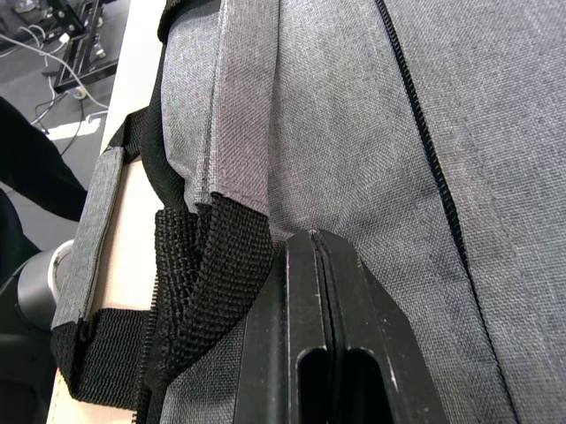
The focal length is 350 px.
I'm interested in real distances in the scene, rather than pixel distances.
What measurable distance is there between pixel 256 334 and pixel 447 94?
7.4cm

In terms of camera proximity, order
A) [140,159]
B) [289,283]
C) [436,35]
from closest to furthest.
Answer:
[289,283]
[436,35]
[140,159]

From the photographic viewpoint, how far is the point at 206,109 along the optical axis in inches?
4.13

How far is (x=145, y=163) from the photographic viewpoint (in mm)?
135

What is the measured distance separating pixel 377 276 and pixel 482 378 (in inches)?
1.19

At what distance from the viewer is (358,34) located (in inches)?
4.16

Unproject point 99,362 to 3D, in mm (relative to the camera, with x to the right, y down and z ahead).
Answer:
(-64, 53, 120)

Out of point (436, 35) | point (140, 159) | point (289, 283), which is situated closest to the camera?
point (289, 283)

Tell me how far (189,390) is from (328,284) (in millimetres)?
44

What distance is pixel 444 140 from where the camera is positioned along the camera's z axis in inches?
3.32

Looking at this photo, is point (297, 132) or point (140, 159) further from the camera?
point (140, 159)

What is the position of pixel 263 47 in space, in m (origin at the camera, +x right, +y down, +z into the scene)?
(-0.006, -0.052, 0.111)

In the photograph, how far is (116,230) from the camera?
155 millimetres

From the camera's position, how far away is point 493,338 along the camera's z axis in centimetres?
7.0

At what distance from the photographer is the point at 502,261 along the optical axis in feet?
0.24

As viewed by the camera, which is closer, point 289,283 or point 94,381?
point 289,283

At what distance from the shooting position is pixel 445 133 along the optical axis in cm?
8.5

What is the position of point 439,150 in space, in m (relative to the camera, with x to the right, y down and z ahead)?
(0.038, -0.014, 0.084)

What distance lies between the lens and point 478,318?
72 mm

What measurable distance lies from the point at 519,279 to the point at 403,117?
47 mm

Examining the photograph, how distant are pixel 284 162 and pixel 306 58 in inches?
1.34
